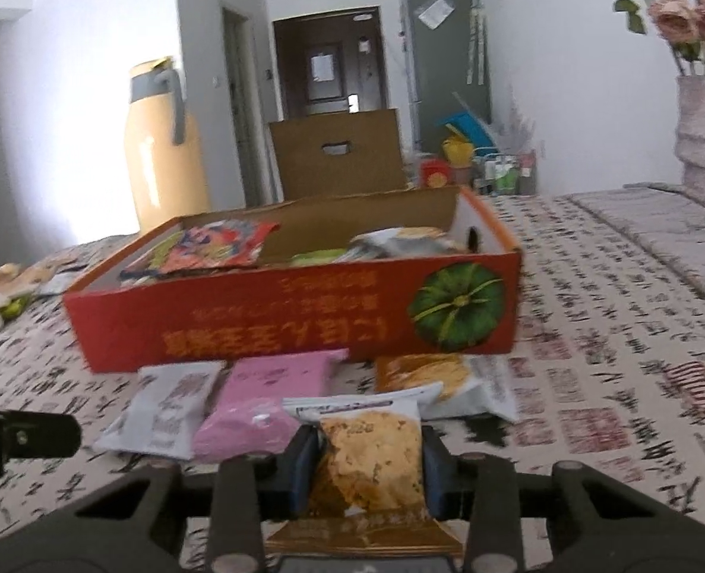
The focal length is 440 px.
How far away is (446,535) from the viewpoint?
0.105 m

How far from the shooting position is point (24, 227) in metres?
3.014

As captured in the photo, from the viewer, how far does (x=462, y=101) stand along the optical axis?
283.8 cm

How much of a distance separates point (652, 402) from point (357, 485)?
19.5 cm

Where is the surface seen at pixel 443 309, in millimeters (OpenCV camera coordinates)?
(55, 13, 264)

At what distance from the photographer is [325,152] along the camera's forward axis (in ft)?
4.188

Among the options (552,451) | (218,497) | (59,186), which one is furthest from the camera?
(59,186)

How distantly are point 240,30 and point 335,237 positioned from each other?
13.654ft

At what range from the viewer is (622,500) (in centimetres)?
6.5

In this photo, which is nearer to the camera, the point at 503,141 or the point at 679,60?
the point at 679,60

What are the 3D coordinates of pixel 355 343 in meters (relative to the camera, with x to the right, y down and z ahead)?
(0.002, 0.036, 0.279)

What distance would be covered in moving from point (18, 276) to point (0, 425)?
56.9 centimetres

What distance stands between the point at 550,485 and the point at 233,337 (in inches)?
9.35

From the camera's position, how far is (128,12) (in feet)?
7.667

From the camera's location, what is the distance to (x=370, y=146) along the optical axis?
1292mm

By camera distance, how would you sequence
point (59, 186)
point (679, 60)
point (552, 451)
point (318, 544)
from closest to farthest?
point (318, 544)
point (552, 451)
point (679, 60)
point (59, 186)

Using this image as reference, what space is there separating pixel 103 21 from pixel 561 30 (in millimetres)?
2879

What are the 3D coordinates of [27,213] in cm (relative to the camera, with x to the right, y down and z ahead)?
(-274.3, -69.8, 296.3)

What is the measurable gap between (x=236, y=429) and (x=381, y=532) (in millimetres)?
125

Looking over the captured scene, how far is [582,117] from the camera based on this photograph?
1.322 metres

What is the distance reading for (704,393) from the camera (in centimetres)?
19.8
